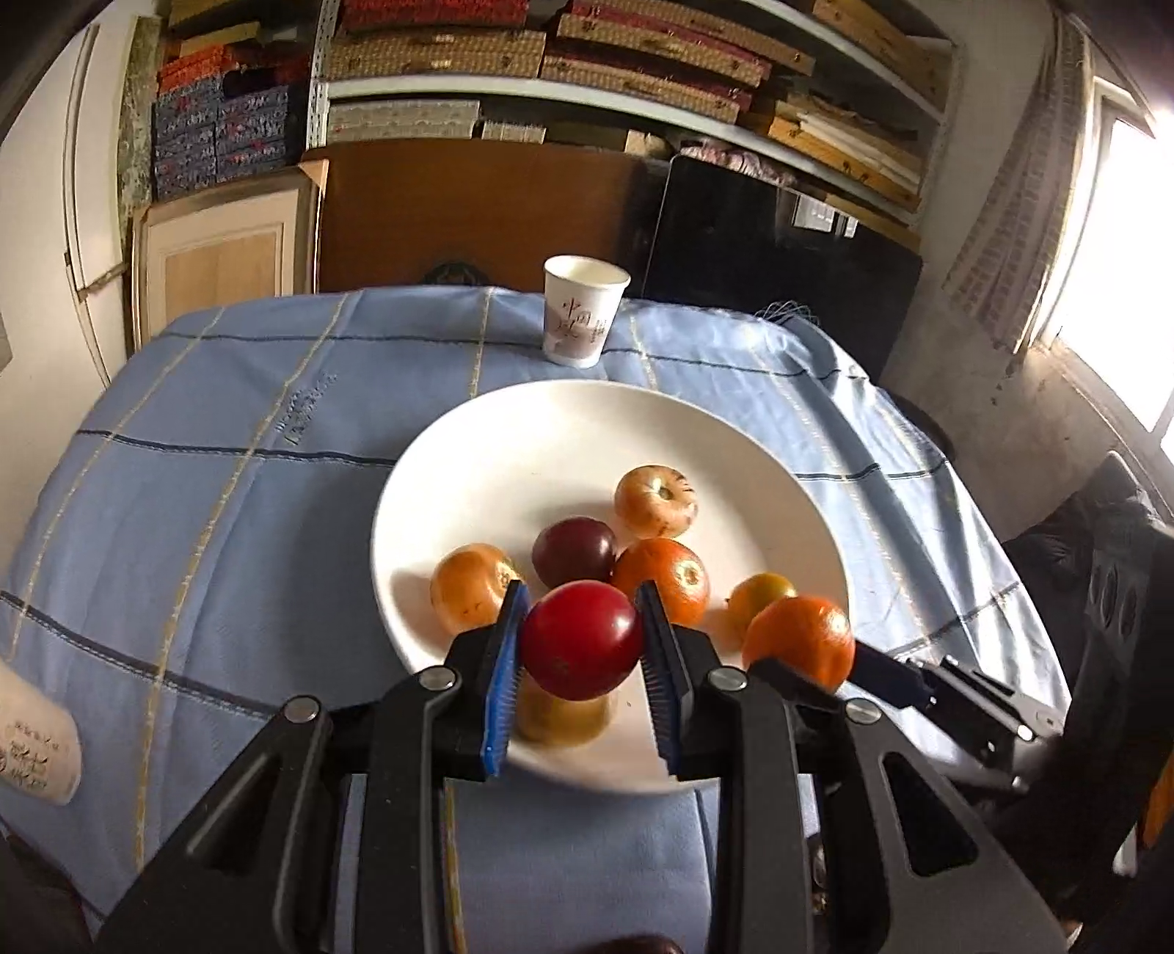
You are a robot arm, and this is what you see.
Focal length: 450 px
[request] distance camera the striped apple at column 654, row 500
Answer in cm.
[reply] About 23.4 centimetres.
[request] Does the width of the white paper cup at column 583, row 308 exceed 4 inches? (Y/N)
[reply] N.
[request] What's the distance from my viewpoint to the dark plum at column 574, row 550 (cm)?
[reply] About 20.0 centimetres.
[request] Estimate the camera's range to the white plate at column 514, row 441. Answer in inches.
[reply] About 10.9 inches.
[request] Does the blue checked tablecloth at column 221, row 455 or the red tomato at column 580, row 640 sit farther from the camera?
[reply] The blue checked tablecloth.
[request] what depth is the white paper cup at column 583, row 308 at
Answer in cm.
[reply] About 34.4 centimetres.
